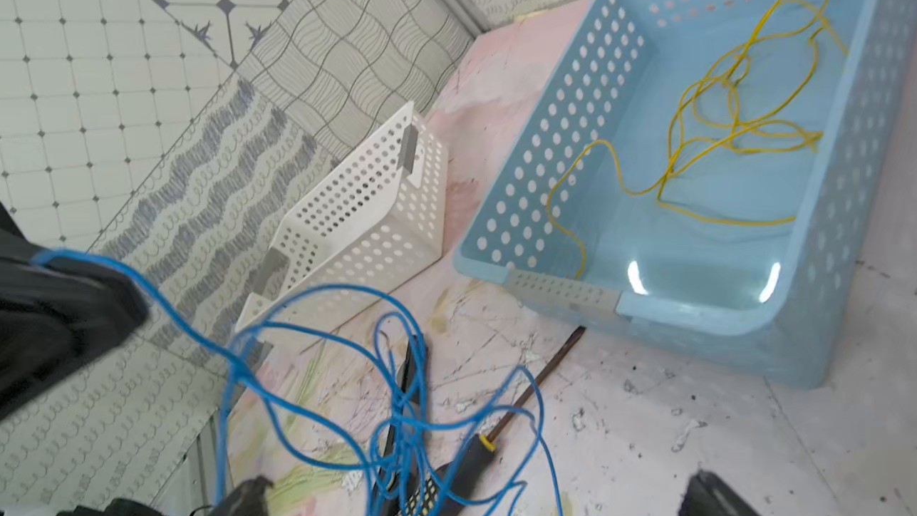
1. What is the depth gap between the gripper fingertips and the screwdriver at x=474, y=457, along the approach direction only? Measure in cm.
15.7cm
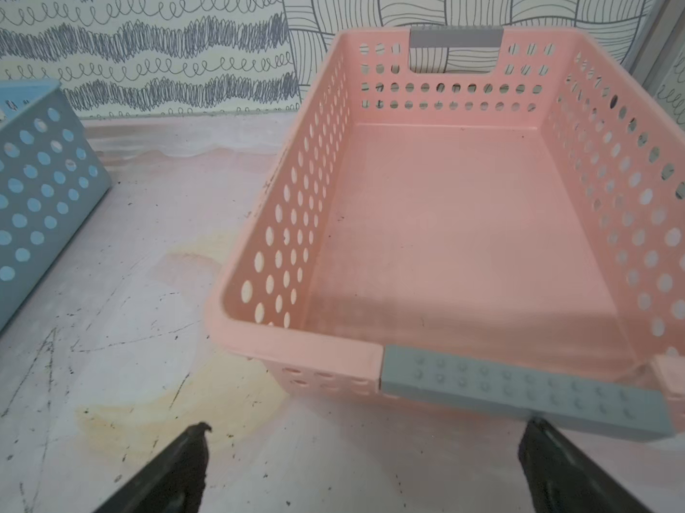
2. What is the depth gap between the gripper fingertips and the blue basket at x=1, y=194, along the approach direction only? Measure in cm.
12.9cm
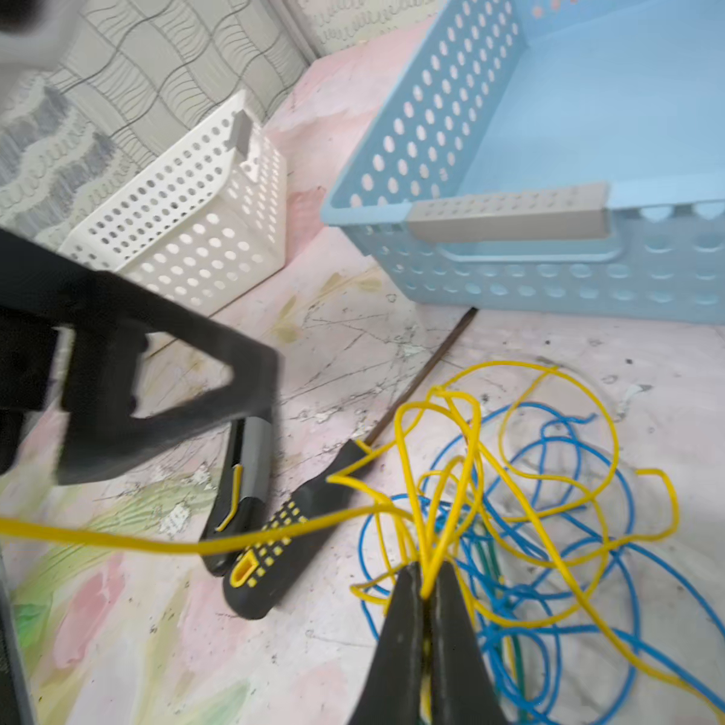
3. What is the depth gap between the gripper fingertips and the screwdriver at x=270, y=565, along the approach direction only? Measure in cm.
6.6cm
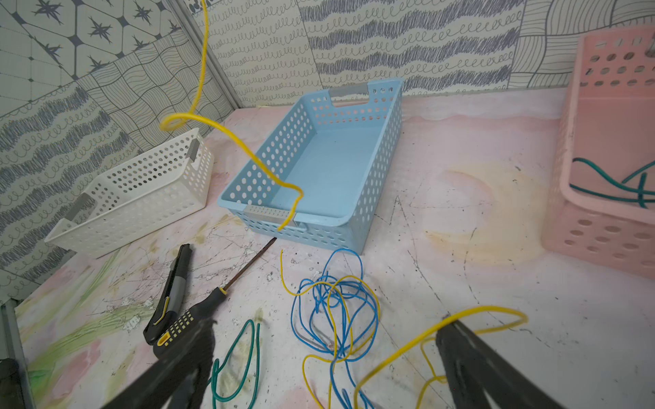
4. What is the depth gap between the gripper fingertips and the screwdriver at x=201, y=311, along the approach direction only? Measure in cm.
13.8cm
